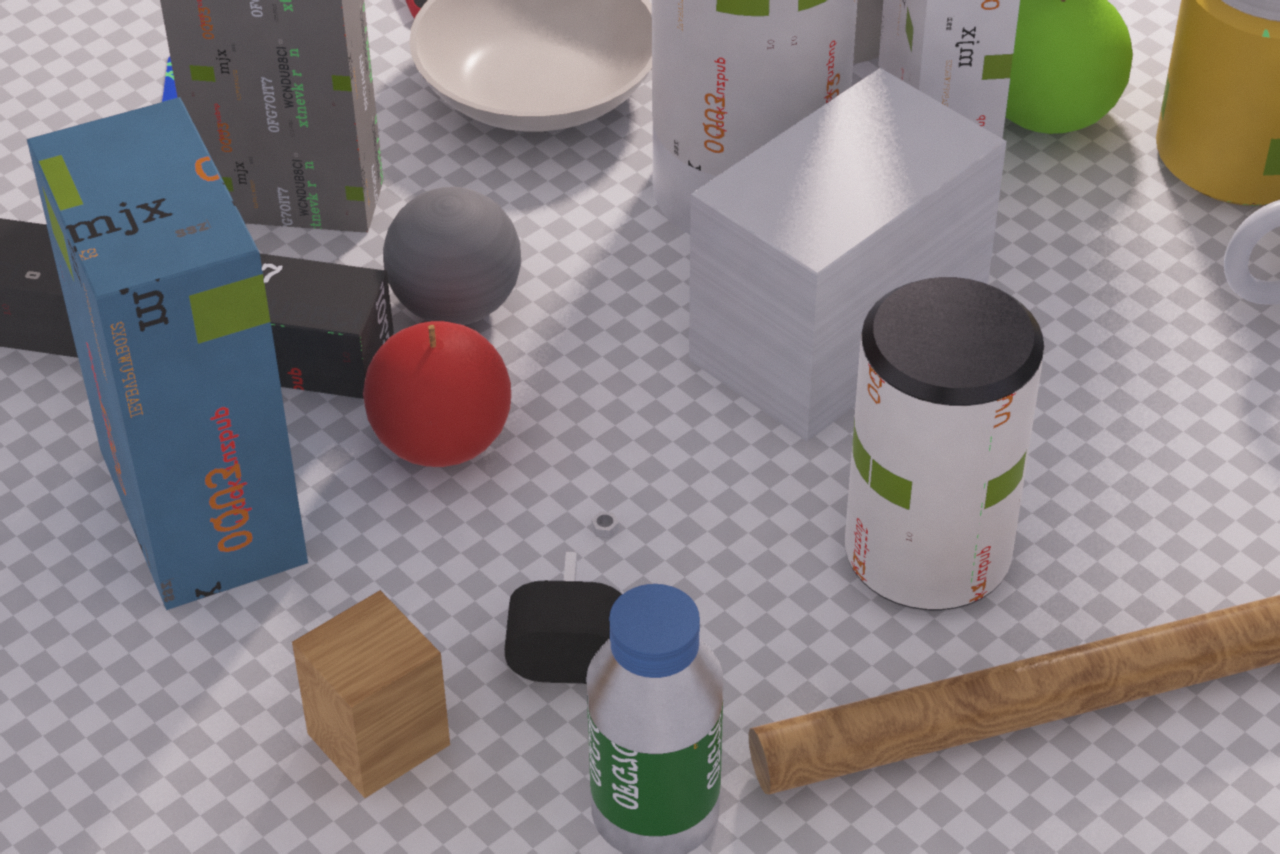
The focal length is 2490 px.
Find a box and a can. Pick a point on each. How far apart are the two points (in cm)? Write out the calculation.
Box: pixel (173, 348), depth ≈ 87.7 cm
Can: pixel (941, 441), depth ≈ 89.3 cm
Gap in the image plane ≈ 27.5 cm
Depth gap = 89.3 - 87.7 = 1.6 cm
Distance = √(gap in the image plane² + depth gap²) = √(27.5² + 1.6²) = 27.5 cm
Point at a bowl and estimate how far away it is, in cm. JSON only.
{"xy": [533, 58], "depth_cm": 120.1}
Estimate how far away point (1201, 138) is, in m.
1.108
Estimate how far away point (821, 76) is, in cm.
105.4
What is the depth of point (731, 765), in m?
0.915
